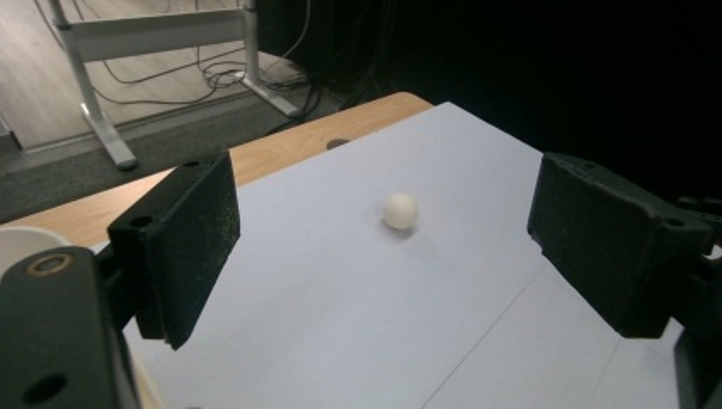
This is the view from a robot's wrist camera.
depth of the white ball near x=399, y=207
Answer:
Somewhere near 39.9 cm.
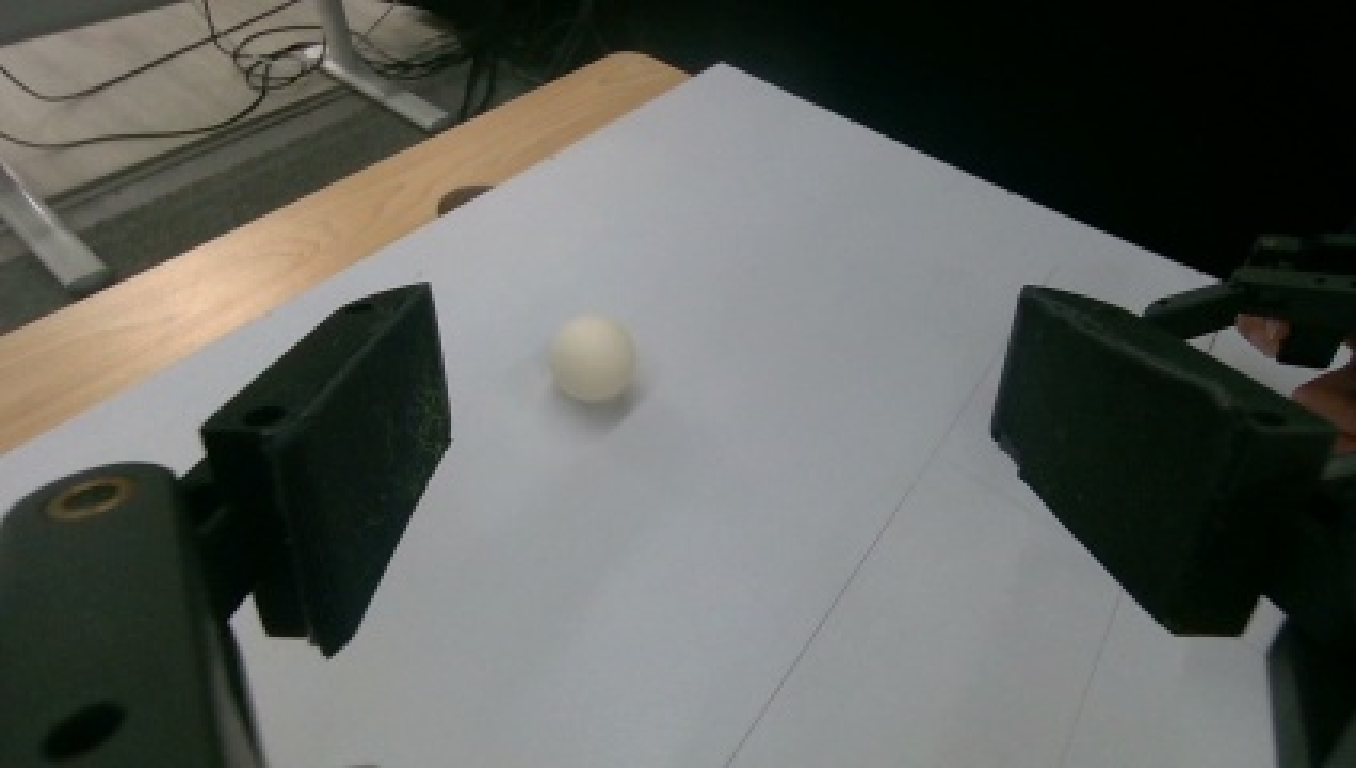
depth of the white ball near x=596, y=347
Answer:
Somewhere near 30.5 cm.
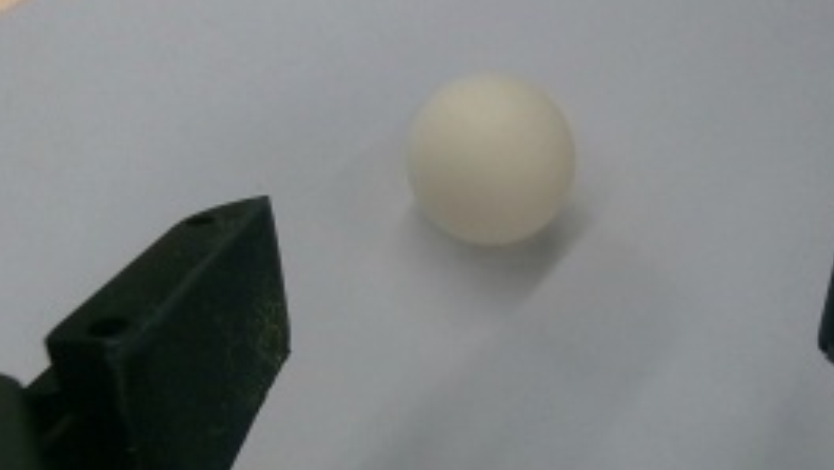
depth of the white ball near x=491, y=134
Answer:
Somewhere near 14.7 cm.
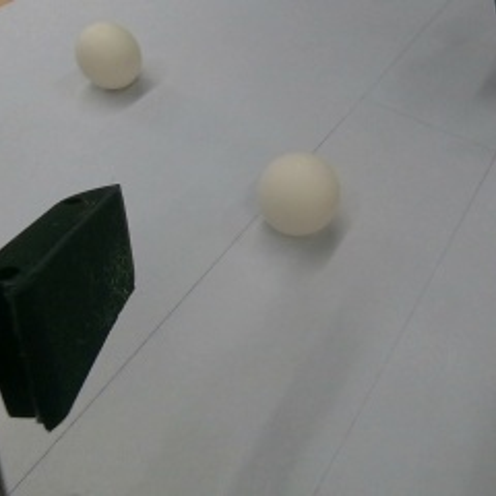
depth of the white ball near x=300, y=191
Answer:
Somewhere near 20.3 cm.
